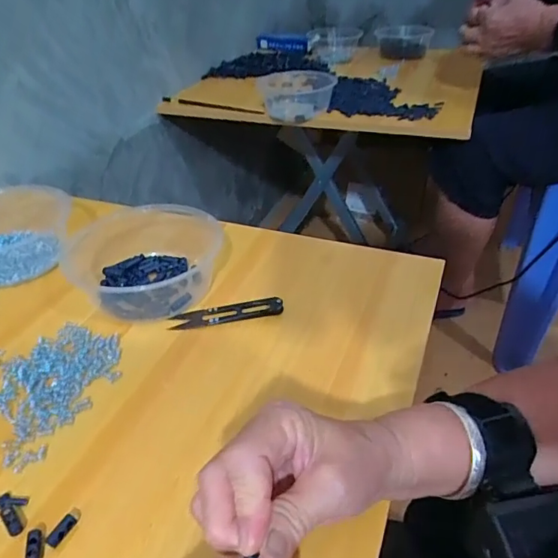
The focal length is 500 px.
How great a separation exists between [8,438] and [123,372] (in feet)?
0.290

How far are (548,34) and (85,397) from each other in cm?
77.3

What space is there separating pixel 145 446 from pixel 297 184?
1022 mm

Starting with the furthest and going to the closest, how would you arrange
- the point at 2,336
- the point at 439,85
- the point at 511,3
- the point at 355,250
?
1. the point at 439,85
2. the point at 511,3
3. the point at 355,250
4. the point at 2,336

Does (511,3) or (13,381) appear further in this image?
(511,3)

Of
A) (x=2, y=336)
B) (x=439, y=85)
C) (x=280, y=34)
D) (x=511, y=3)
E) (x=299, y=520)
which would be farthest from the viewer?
(x=280, y=34)

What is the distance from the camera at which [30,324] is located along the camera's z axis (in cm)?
44.2

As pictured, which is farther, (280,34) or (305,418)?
(280,34)

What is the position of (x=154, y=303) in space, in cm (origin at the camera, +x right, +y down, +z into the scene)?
(-11.3, 2.2, 44.7)

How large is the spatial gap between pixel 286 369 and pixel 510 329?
2.301 feet

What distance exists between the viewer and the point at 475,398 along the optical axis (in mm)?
313

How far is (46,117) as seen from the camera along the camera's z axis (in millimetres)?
662

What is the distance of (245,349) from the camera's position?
1.326 feet

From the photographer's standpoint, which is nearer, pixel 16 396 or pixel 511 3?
pixel 16 396

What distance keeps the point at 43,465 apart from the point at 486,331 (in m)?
0.896

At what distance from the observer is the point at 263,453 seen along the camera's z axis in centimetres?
22.9

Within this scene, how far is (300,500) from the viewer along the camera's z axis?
230mm

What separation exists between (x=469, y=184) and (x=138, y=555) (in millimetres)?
738

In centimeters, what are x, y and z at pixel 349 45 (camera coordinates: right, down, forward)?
(14.3, -47.2, 100.1)

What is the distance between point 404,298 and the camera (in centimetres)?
45.7

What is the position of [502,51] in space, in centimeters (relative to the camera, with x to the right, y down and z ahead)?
(32.5, -33.1, 72.0)

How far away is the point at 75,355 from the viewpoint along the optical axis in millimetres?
404

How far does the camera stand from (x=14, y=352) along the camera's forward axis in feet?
1.350
